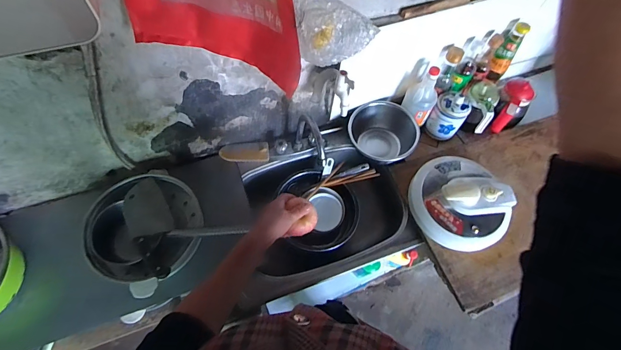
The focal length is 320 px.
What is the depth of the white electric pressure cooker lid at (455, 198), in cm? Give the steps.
Edge pixels: (408, 203), (517, 203)
True size: about 28.2 cm
Apparent size = 517 - 408 = 109 px
Depth = focal length * true size / apparent size = 320 * 28.2 / 109 = 82.8 cm
